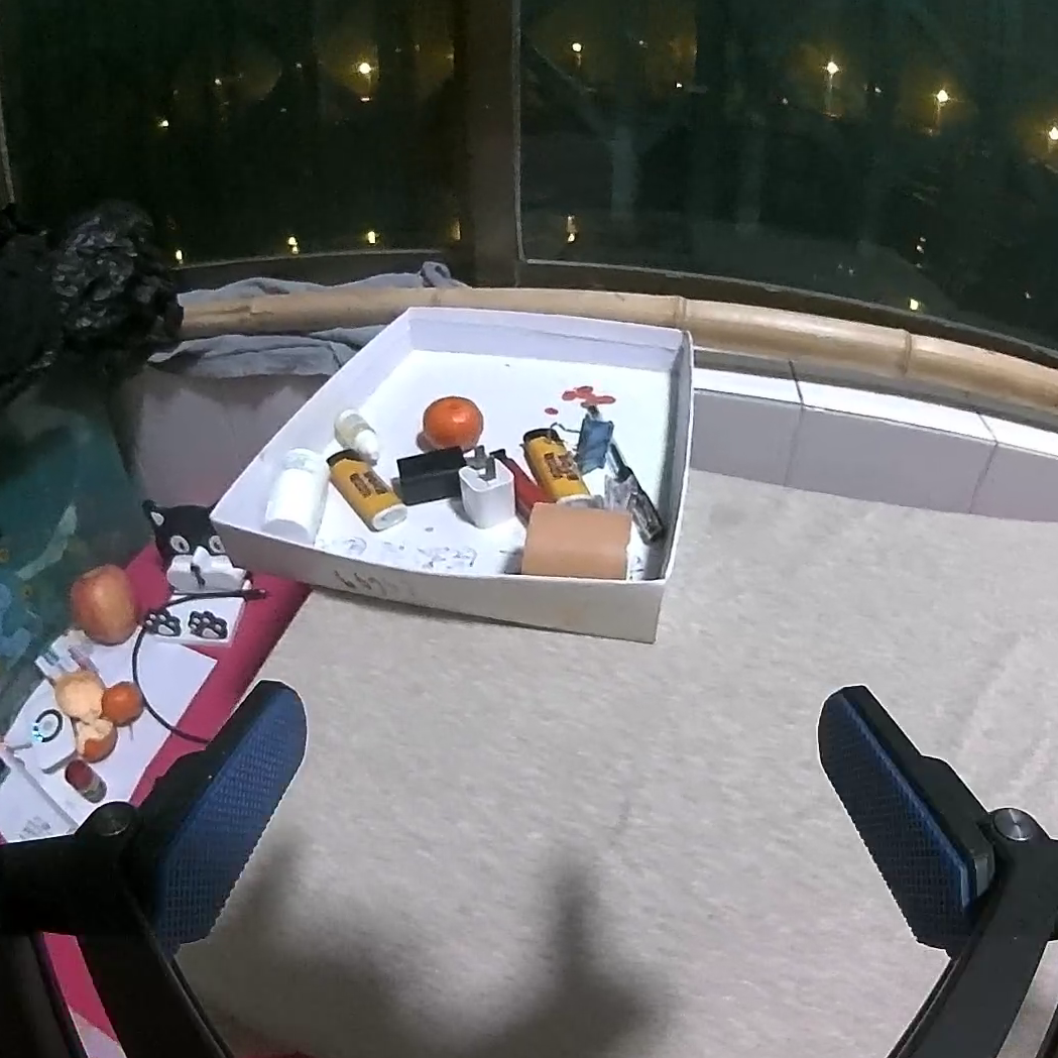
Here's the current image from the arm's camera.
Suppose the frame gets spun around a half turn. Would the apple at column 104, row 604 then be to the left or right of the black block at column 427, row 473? right
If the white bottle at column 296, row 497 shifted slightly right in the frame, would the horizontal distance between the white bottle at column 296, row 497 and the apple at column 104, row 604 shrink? no
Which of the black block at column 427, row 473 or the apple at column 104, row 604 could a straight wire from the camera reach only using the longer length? the apple
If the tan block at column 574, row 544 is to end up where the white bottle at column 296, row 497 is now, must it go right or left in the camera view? left
